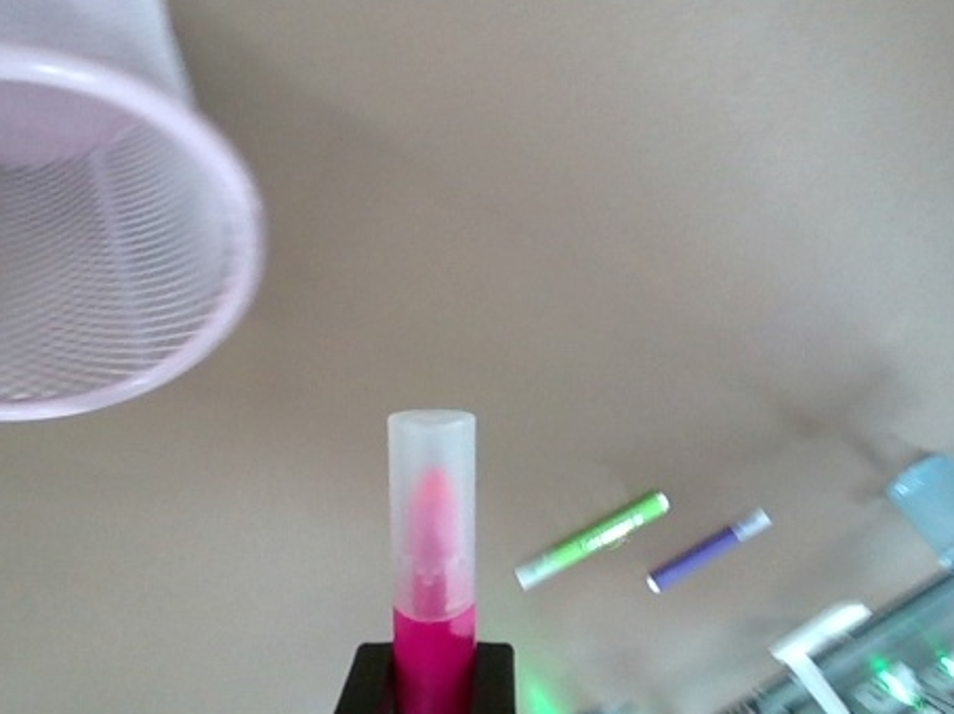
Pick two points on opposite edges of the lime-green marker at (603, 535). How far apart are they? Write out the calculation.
Physical size ≈ 13.3 cm
Edge pixels: (519, 582), (668, 499)
Size in pixels = √((668 − 519)² + (582 − 499)²) = 171 px
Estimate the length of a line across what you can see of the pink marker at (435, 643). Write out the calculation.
Physical size ≈ 1.5 cm
Edge pixels: (393, 643), (473, 643)
Size in pixels = 473 − 393 = 80 px
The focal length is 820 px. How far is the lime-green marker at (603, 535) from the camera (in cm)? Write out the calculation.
Distance from the camera = focal length × physical size / size in pixels = 820 × 13.3 / 171 = 63.8 cm
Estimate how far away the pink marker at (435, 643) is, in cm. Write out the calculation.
Distance from the camera = focal length × physical size / size in pixels = 820 × 1.5 / 80 = 15.4 cm
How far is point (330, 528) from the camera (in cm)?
47.4
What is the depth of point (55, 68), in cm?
13.3
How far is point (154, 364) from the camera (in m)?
0.19
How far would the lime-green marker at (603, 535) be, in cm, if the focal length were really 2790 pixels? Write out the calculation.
Distance from the camera = focal length × physical size / size in pixels = 2790 × 13.3 / 171 = 217.0 cm
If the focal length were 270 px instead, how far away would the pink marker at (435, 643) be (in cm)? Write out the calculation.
Distance from the camera = focal length × physical size / size in pixels = 270 × 1.5 / 80 = 5.1 cm
